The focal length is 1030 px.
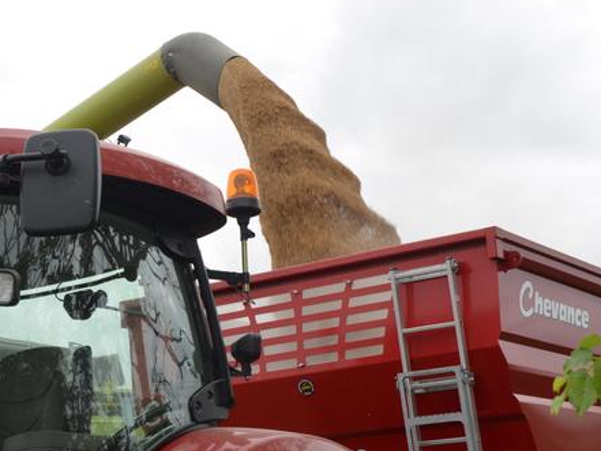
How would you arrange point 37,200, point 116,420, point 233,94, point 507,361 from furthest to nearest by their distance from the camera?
point 233,94 > point 507,361 > point 116,420 > point 37,200

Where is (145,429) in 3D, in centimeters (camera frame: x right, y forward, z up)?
(-38, 253, -50)

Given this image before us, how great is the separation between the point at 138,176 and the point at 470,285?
1.71 m

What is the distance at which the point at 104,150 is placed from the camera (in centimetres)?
257

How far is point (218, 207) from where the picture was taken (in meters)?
2.92

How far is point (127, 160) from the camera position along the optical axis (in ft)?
8.53

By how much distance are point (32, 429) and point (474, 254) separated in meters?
2.11

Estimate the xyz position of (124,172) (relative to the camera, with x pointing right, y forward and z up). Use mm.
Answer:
(-440, 2574, 133)

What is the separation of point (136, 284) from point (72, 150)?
0.65 m

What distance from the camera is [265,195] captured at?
6023 mm

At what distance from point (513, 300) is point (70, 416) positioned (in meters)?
2.09

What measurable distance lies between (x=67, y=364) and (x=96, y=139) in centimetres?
59

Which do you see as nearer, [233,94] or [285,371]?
[285,371]

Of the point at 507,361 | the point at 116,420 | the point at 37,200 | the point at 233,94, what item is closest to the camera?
the point at 37,200

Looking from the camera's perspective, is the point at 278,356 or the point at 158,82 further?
the point at 158,82

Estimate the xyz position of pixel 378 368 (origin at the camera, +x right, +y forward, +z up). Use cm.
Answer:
(30, 402, -55)

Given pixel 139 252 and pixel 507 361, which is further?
pixel 507 361

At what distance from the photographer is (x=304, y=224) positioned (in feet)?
19.0

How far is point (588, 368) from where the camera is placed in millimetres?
1873

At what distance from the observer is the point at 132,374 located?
8.35ft

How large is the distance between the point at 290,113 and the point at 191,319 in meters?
3.71

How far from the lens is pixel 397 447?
4057 mm

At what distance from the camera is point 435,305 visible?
3.96 m
